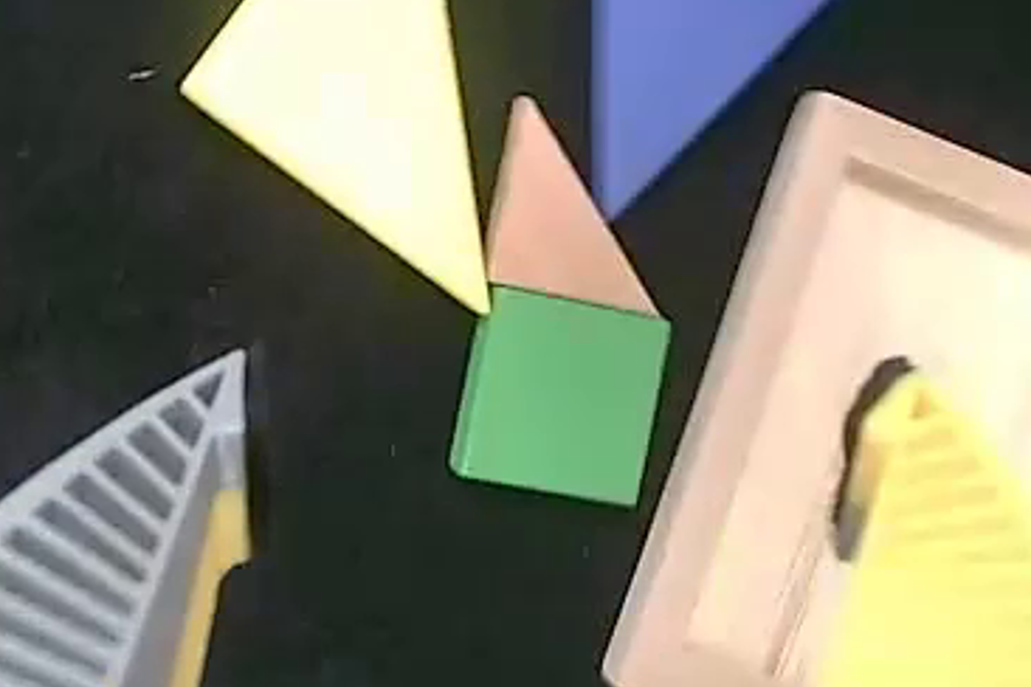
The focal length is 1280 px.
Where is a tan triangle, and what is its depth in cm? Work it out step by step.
Position in the image: (550, 223)
Edges: (489, 261), (593, 200)
Span in pixels = sqrt((593 - 489)^2 + (261 - 200)^2) = 121 px
Real span: about 2.3 cm
Depth = focal length * real span / span in pixels = 1280 * 2.3 / 121 = 24.3 cm
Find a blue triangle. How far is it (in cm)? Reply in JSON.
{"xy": [677, 52], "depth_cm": 23.7}
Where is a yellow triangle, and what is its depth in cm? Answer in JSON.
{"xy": [353, 52], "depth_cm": 23.4}
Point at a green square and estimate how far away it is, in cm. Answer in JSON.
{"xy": [561, 392], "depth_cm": 23.3}
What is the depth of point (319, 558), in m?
0.235
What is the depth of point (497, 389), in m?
0.231
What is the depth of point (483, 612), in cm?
24.0
